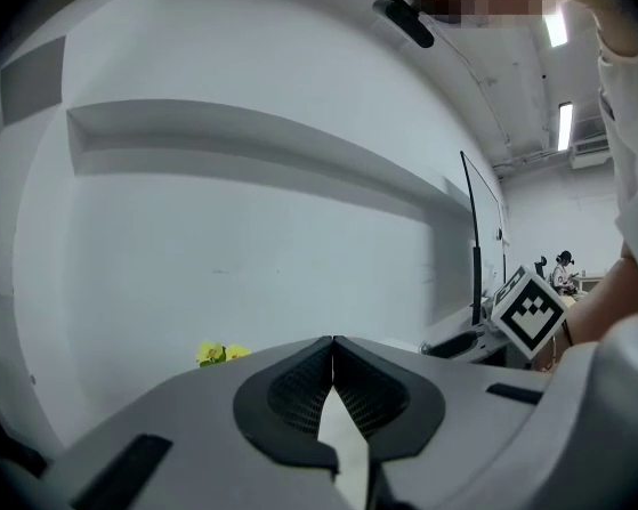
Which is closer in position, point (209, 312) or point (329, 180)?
point (209, 312)

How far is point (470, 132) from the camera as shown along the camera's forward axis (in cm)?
174.4

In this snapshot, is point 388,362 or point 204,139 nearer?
point 388,362

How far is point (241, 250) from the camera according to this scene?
0.511 meters

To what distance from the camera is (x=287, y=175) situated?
1.924 ft

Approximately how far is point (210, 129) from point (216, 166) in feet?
0.409

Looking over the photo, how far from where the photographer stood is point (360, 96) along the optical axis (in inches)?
22.85

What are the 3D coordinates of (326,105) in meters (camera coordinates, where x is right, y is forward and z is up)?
(0.021, 0.490, 0.530)

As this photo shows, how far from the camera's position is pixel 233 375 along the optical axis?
0.210 feet

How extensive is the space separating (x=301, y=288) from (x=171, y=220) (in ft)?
1.524

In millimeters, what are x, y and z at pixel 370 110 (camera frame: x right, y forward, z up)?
(220, 600, 644)

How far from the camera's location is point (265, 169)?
55.1cm

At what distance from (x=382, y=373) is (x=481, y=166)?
317.7 centimetres

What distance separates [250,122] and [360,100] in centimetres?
49.2

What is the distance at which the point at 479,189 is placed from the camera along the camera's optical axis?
0.857 metres

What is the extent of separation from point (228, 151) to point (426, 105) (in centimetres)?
152.2

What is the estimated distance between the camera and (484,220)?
2.732 ft

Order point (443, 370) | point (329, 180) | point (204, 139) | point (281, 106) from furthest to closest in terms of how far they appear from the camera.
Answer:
1. point (329, 180)
2. point (204, 139)
3. point (281, 106)
4. point (443, 370)

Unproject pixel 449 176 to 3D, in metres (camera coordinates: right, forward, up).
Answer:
(0.899, 0.941, 0.546)

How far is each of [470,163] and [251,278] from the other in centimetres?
142.7

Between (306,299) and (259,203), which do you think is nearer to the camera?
(259,203)

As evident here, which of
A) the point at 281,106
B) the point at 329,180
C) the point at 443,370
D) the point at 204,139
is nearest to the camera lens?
the point at 443,370

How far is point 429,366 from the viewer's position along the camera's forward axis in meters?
0.063
